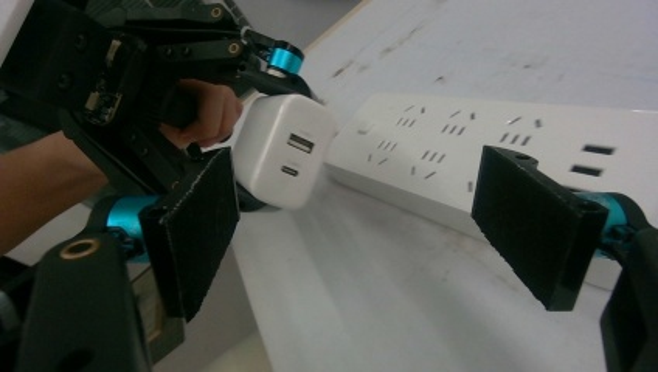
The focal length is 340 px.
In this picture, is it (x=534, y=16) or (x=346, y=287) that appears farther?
(x=534, y=16)

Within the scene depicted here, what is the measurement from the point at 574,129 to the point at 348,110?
232 mm

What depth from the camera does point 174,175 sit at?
0.162 m

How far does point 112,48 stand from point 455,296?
22.4 centimetres

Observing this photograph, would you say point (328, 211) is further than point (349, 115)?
No

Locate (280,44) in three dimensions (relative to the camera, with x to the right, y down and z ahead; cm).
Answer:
(-2.2, -6.6, 15.6)

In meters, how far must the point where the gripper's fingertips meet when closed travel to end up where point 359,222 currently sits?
0.153

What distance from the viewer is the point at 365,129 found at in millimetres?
284

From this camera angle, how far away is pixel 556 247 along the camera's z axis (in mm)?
74

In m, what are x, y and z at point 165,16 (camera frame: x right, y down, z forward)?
(-0.082, -0.085, 0.167)

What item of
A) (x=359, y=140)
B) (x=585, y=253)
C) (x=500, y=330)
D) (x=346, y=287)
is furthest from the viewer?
(x=359, y=140)

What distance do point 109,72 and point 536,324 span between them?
244 millimetres

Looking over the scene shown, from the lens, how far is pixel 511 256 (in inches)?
3.72

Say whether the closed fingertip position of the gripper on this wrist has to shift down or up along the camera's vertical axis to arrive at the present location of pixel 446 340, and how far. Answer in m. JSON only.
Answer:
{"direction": "down", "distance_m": 0.076}

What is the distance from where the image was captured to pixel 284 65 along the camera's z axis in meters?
0.155

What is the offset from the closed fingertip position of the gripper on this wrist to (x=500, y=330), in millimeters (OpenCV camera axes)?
(77, 66, 55)

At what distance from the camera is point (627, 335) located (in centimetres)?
6.1

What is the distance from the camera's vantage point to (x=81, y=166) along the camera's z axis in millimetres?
269

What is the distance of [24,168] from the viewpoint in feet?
0.871

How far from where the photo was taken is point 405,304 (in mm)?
202

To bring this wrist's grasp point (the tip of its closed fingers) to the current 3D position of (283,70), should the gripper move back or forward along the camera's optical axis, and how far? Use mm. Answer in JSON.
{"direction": "forward", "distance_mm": 43}

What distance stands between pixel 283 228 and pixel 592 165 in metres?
0.228

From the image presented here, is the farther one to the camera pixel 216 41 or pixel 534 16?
pixel 534 16

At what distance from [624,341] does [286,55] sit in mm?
148

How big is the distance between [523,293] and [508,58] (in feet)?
0.699

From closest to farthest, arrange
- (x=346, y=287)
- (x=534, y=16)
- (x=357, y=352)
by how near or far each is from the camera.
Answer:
(x=357, y=352) < (x=346, y=287) < (x=534, y=16)

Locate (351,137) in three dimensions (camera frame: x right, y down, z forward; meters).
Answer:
(0.020, -0.041, 0.287)
